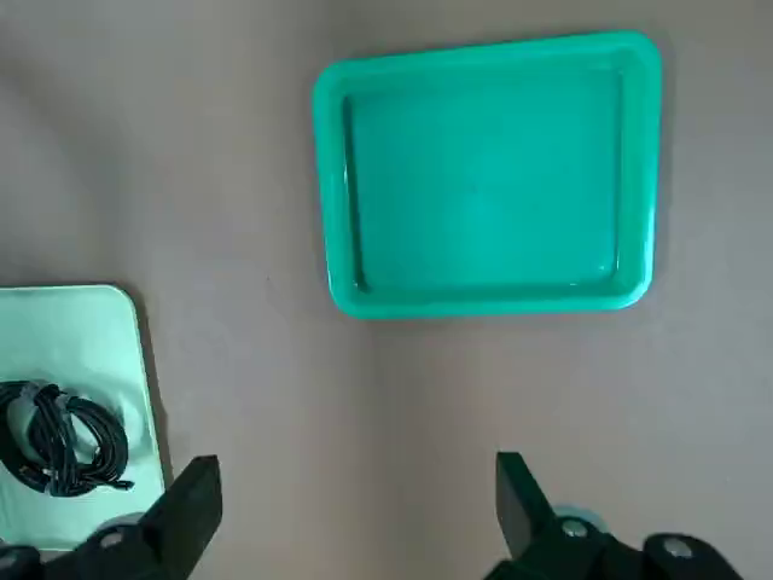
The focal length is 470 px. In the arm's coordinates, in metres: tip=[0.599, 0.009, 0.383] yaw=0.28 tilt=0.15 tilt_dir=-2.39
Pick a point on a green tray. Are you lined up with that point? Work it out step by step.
Green tray: at (489, 172)
Where the gripper would land: (426, 278)
Error right in the picture ≈ 0.066 m
Error up in the picture ≈ 0.115 m
Picture right, in the arm's axes = (cos(yaw), sin(yaw)) = (cos(0.28), sin(0.28)) = (0.961, 0.276)
Picture up, in the arm's axes = (-sin(yaw), cos(yaw)) = (-0.276, 0.961)
Move = error right * picture right + error up * picture up = 0.066 * (0.961, 0.276) + 0.115 * (-0.276, 0.961) = (0.032, 0.129) m
New position = tip + move = (0.599, 0.009) + (0.032, 0.129) = (0.631, 0.138) m
Length of the move = sqrt(0.032^2 + 0.129^2) = 0.133 m
Lined up (within 0.02 m)? 0.133 >= 0.02, so no
